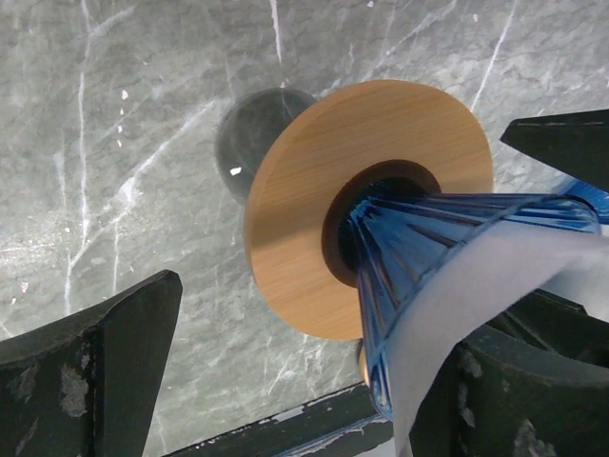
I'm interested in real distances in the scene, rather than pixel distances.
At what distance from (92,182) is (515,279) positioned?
0.821 ft

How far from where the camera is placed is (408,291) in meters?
0.117

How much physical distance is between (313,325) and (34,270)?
0.200 meters

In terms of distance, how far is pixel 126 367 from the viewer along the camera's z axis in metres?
0.102

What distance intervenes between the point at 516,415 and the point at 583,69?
0.433m

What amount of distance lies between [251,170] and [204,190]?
37 mm

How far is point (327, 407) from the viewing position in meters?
0.444

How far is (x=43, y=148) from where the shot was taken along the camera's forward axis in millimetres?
240

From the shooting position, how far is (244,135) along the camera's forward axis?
283 mm

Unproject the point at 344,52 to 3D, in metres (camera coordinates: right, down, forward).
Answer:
(0.028, -0.123, 0.289)

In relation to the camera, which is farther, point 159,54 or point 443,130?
point 159,54

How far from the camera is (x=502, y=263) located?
9.7 cm

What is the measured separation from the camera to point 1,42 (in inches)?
8.38

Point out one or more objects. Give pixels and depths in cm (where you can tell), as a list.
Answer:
- round wooden collar [294, 210]: 15.9 cm
- grey marbled worktop [36, 143]: 23.8 cm
- blue ribbed plastic cone dripper [408, 238]: 13.2 cm
- dark glass vessel [251, 143]
- white paper coffee filter [513, 276]: 9.3 cm

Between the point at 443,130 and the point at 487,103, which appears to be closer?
the point at 443,130

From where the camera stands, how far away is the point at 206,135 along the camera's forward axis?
10.81 inches

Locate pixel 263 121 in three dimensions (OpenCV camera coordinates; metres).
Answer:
(-0.029, -0.074, 0.284)

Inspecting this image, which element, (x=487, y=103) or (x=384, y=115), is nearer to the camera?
(x=384, y=115)
